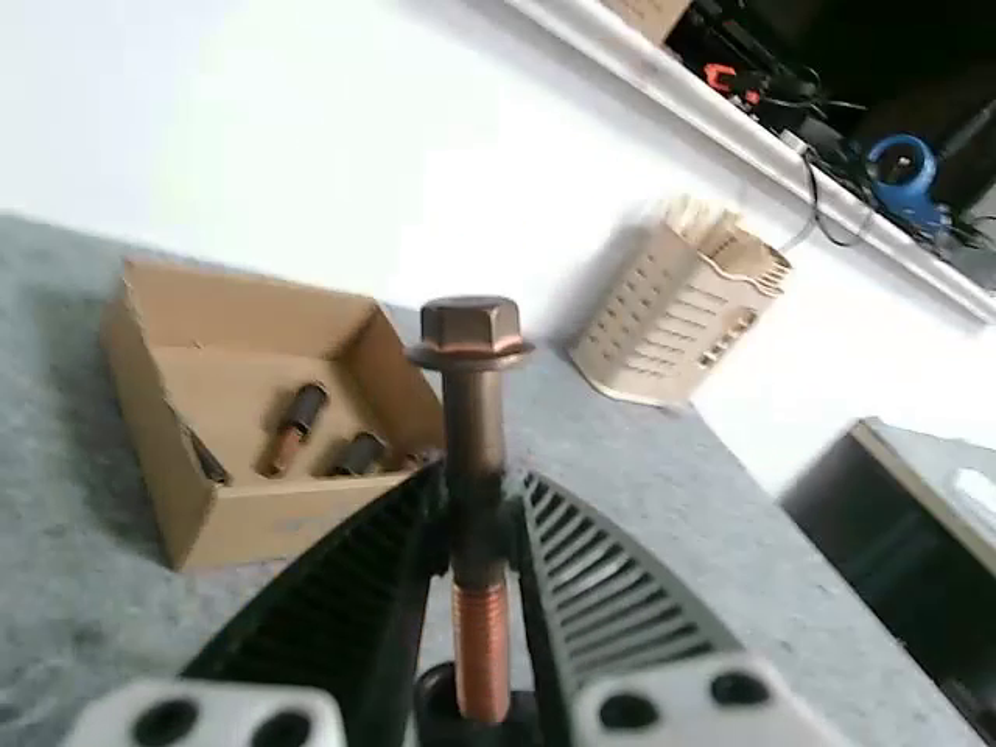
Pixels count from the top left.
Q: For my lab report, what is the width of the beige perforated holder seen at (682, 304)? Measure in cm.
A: 21.0
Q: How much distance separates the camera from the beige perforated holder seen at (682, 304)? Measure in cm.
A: 66.5
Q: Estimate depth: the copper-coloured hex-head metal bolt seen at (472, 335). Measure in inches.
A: 4.2
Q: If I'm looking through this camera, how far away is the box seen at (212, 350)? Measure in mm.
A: 410
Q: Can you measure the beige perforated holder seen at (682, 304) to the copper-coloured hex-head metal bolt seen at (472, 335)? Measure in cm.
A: 58.8
